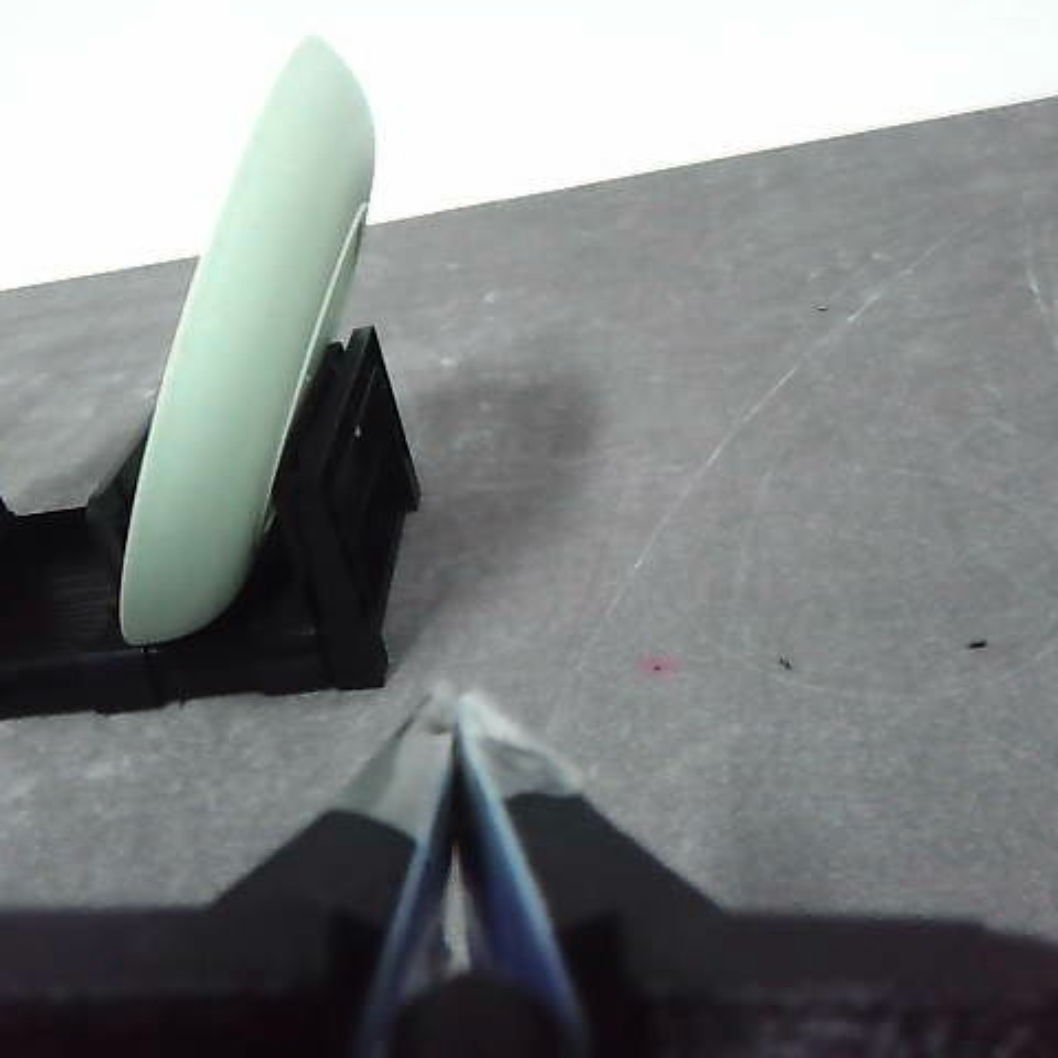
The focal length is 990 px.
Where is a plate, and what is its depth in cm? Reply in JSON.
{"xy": [272, 281], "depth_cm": 24.0}
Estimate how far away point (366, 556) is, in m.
0.343
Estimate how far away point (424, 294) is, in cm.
62.0
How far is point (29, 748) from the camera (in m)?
0.338
